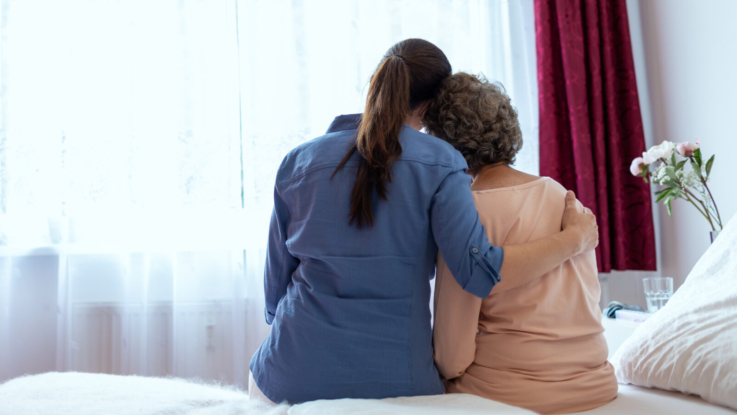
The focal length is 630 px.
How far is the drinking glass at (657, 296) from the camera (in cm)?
207.2
